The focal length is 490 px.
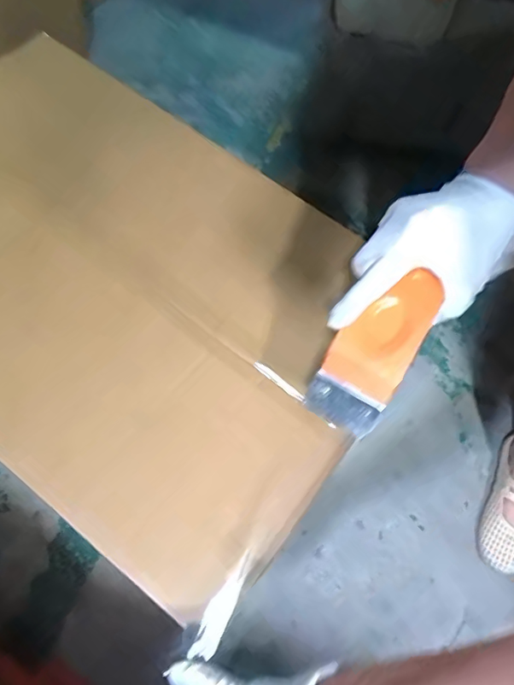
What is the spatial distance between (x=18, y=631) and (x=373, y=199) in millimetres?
1061

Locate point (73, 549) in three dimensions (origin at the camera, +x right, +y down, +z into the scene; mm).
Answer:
(-296, 334, 798)

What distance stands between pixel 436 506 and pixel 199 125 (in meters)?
1.006

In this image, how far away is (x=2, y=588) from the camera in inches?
30.02

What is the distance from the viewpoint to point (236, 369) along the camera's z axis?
51.5cm

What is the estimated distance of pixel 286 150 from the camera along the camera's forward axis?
111.5cm

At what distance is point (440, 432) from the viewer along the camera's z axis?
0.922 meters

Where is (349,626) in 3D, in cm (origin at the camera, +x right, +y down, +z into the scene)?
(14.3, 43.8, 76.2)

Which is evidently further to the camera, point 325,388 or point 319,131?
point 319,131

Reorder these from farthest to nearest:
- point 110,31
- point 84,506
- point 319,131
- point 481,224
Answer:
point 110,31 > point 319,131 > point 84,506 > point 481,224

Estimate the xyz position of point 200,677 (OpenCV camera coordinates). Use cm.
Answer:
(-3.9, 23.2, 34.2)

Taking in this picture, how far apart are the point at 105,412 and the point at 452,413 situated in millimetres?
682

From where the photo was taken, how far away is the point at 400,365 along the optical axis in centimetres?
36.2

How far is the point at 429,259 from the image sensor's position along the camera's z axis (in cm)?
36.1

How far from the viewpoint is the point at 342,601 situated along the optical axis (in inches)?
30.84

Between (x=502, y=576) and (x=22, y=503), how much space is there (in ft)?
2.639

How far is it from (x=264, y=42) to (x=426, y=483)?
129.2 centimetres

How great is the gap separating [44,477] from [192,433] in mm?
137

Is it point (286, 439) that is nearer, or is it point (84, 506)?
point (84, 506)

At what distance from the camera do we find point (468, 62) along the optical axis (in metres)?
0.970

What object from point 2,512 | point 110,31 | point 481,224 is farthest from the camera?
point 110,31

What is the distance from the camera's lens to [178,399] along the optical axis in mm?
492

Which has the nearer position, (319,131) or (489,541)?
(489,541)
